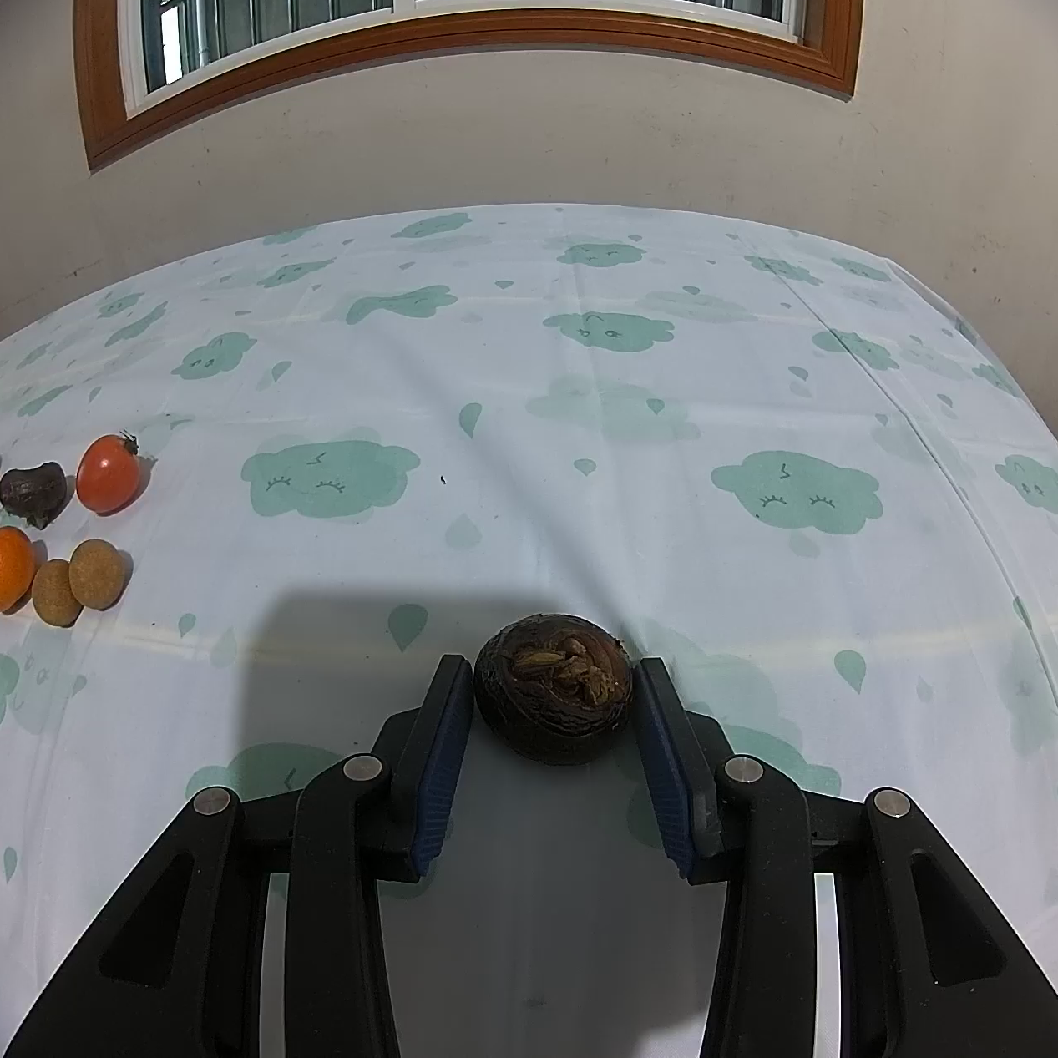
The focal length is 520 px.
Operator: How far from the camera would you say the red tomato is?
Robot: 155mm.
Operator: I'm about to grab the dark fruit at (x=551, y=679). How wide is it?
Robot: 35mm.
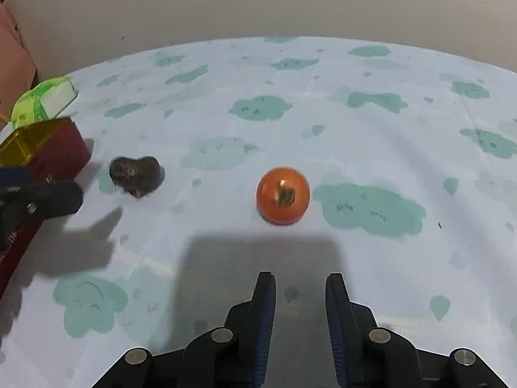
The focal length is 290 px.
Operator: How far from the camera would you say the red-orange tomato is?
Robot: 153mm.
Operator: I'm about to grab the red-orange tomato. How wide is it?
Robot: 29mm.
